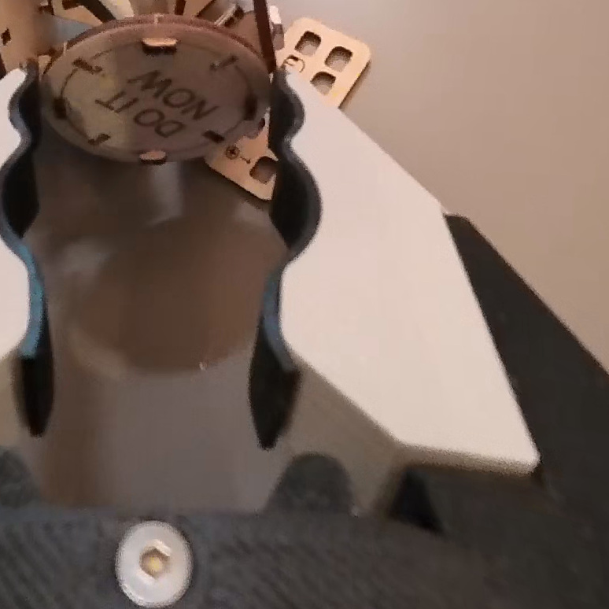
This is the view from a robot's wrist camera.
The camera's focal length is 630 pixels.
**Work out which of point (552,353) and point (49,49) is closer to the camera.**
point (552,353)

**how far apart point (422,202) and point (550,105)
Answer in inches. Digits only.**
3.9

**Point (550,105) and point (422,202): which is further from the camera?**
point (550,105)

